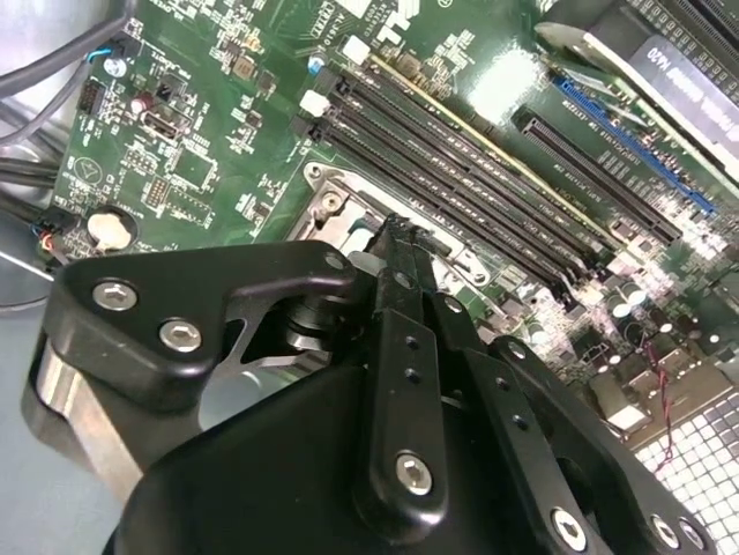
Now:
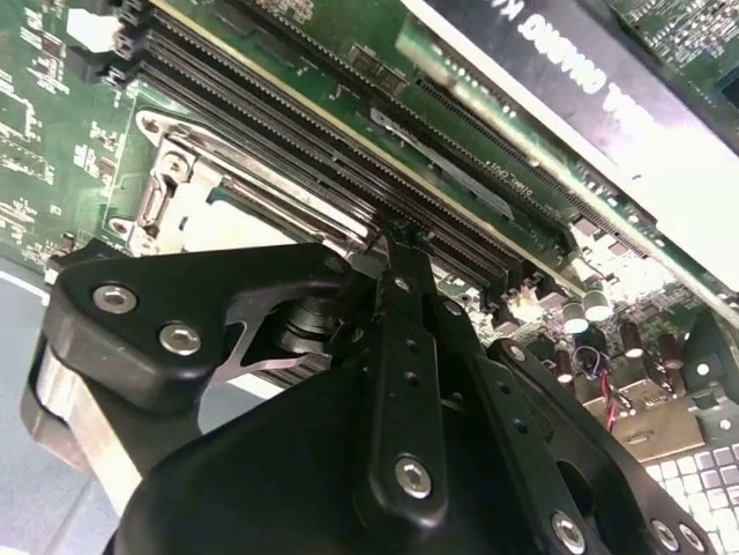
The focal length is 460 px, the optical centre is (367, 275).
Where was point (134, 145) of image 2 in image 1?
[293, 190]
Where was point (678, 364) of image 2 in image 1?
[698, 334]
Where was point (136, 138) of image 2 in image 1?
[297, 184]
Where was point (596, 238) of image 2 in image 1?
[630, 239]
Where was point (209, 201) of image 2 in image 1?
[350, 231]
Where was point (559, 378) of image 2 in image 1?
[609, 360]
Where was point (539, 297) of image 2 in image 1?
[602, 282]
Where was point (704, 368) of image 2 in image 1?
[715, 337]
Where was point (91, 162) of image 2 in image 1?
[250, 207]
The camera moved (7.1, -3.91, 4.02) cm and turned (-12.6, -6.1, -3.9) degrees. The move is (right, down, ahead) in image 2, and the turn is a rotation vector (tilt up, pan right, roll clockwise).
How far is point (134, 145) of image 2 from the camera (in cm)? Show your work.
Same point in image 1: (293, 190)
Lens distortion: small
With the camera's turn undone = (293, 190) rotated by (12.6, 6.1, 3.9) degrees = (349, 77)
Shift in x = 349 - 134 = 215 px
Pixels from centre = 349 - 367 = -18 px
Depth = (focal length * move right - pixels from centre * move ahead) / shift = (460 * 7.1 - (-18) * 4.02) / 215 = (3266 - (-72.36)) / 215 = 3338.36 / 215 = 15.5 cm
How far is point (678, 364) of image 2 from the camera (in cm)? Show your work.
Same point in image 1: (698, 334)
Lens distortion: small
With the camera's turn undone = (698, 334) rotated by (12.6, 6.1, 3.9) degrees = (773, 259)
Shift in y = 259 - 364 = -105 px
Pixels from centre = 259 - 275 = -16 px
Depth = (focal length * move down - pixels from centre * move ahead) / shift = (460 * (-3.91) - (-16) * 4.02) / (-105) = (-1798.6 - (-64.32)) / (-105) = -1734.28 / (-105) = 16.5 cm
